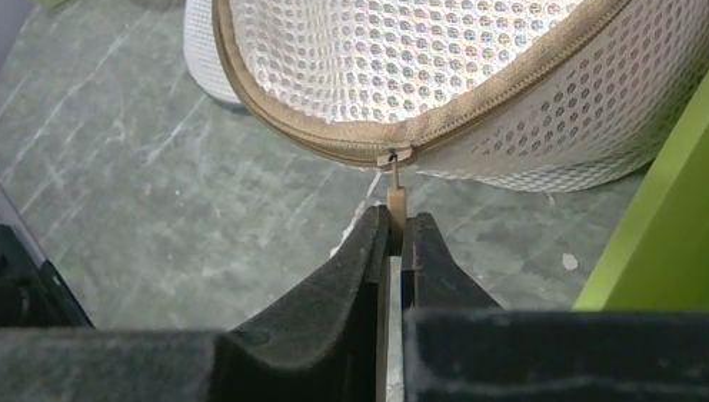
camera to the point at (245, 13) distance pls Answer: The estimated depth of the point at (245, 13) from the camera is 0.198 m.
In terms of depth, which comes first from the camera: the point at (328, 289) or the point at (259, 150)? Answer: When the point at (328, 289) and the point at (259, 150) are compared by distance to the camera, the closer is the point at (328, 289).
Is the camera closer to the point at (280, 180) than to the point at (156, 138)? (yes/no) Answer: yes
